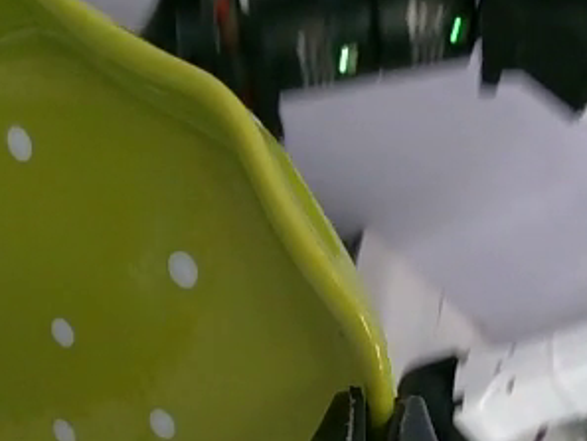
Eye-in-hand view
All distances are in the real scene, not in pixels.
**From the spot at column 275, row 64, how far is the spot at column 402, row 216? Tell me briefly.**
Somewhere around 18.5 inches.

**Which one is more in the foreground, the spot at column 394, row 74 or the spot at column 12, row 345? Answer in a sentence.**
The nearer one is the spot at column 12, row 345.

**From the camera's point of view, how much farther is the spot at column 402, row 216 than the spot at column 42, row 58? Tell me briefly.**
Looks like 26.2 inches.

**Tell me how far it is between the spot at column 42, row 58 and the spot at column 12, row 345. Tell me briefly.**
~2.7 inches

**Which is at less depth: the spot at column 0, row 103 or the spot at column 275, row 64? Answer in a sentence.**
Pretty sure it's the spot at column 0, row 103.

**Tell me if the spot at column 56, row 214 is beyond 3 inches from the camera.**
Yes.

